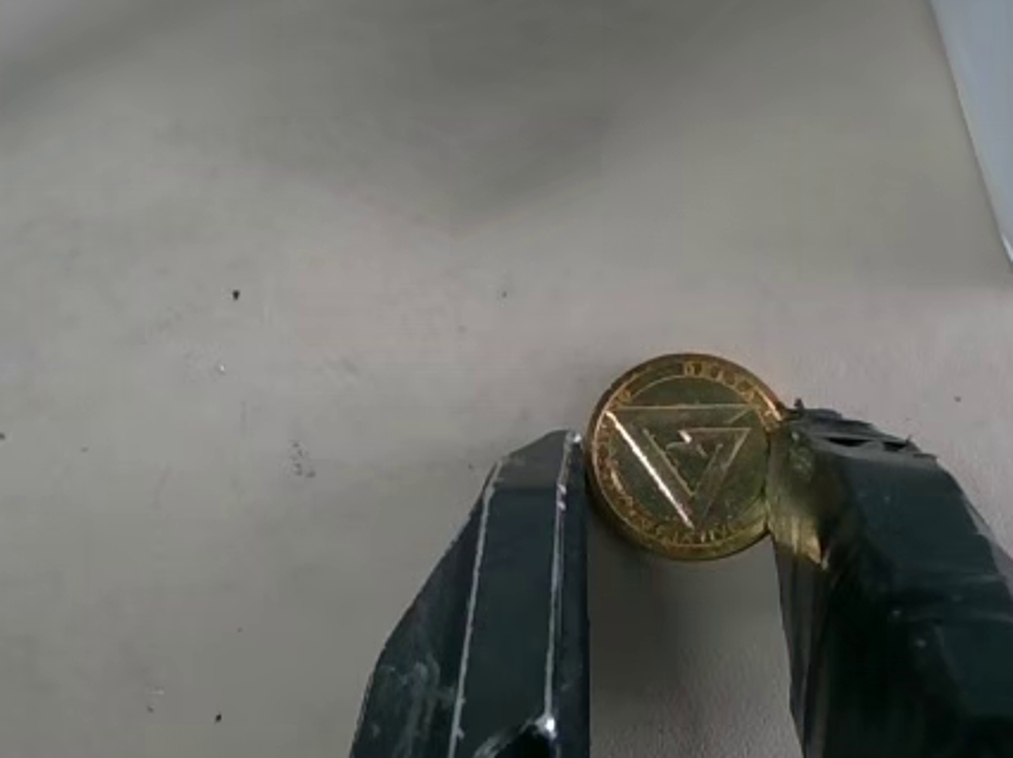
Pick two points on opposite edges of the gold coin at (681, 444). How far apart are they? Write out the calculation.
Physical size ≈ 2.2 cm
Edges: (666, 556), (694, 356)
Apparent size = √((694 - 666)² + (556 - 356)²) = 202 px
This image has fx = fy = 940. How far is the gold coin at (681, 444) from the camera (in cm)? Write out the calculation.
Distance from the camera = focal length × physical size / apparent size = 940 × 2.2 / 202 = 10.2 cm
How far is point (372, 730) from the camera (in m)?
0.06
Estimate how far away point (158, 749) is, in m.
0.10
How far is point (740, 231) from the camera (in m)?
0.12
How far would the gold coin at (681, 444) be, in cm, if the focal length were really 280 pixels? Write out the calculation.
Distance from the camera = focal length × physical size / apparent size = 280 × 2.2 / 202 = 3.0 cm
